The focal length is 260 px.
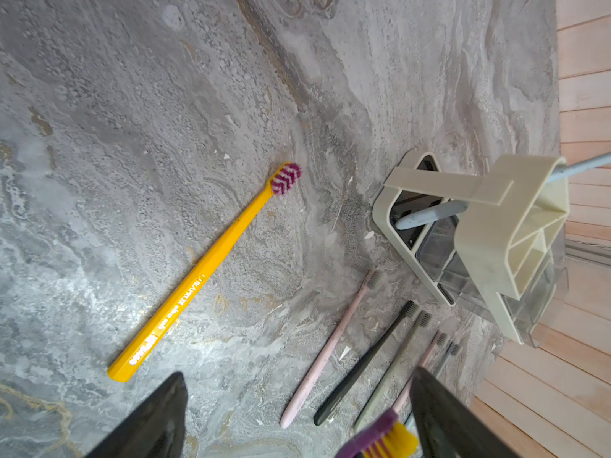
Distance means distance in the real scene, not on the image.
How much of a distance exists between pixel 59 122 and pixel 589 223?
911 mm

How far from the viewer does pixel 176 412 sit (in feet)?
0.27

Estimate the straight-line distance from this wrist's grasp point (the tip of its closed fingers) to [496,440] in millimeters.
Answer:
58

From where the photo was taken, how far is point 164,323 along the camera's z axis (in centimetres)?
16.3

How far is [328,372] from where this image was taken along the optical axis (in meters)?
0.28

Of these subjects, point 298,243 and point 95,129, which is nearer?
point 95,129

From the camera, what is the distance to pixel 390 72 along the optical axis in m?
0.22

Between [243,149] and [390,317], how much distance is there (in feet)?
0.85

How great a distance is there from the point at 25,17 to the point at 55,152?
0.05m

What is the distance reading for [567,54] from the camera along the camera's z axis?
396mm

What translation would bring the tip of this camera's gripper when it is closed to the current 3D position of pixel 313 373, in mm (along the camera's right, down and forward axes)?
(10, 88, 168)

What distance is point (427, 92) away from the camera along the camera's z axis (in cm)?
25.1

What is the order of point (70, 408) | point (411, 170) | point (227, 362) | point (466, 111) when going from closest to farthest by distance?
point (70, 408) < point (227, 362) < point (411, 170) < point (466, 111)

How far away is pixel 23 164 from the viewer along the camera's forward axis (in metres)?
0.12

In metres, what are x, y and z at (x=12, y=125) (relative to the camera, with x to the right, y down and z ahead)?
(-0.133, -0.044, 0.113)

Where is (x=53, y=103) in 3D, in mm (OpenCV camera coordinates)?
(-119, -55, 118)

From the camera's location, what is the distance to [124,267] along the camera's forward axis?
0.496ft

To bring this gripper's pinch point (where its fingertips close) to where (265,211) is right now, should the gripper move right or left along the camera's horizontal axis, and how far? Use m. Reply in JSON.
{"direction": "left", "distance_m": 0.028}

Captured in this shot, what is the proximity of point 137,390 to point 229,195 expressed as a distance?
0.14 metres

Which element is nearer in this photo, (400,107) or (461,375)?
(400,107)

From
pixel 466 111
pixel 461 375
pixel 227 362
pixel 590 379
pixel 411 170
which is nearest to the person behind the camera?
pixel 227 362

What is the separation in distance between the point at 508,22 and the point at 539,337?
683mm

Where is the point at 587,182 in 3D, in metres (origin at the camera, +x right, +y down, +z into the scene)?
(0.564, -0.086, 0.532)

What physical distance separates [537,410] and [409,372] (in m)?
0.46

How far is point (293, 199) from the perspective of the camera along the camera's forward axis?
20.2 centimetres

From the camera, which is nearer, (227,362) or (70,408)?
(70,408)

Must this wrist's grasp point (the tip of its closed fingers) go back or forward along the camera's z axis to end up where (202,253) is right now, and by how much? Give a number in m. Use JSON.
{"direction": "forward", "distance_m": 0.080}
